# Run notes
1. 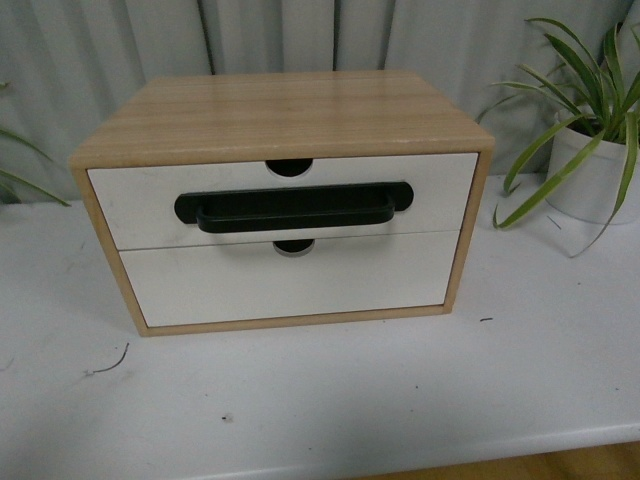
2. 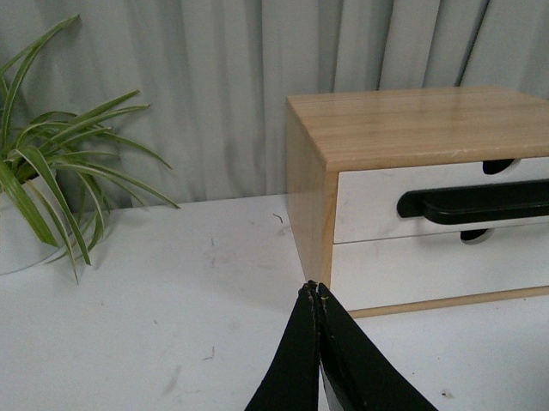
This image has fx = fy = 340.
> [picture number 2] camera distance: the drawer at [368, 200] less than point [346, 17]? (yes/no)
yes
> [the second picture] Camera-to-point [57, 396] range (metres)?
0.335
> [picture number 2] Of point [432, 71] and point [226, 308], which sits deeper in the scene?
point [432, 71]
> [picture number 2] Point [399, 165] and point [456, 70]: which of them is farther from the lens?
point [456, 70]
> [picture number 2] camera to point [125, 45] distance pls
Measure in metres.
0.508
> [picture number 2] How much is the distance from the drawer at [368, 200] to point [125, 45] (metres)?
0.431
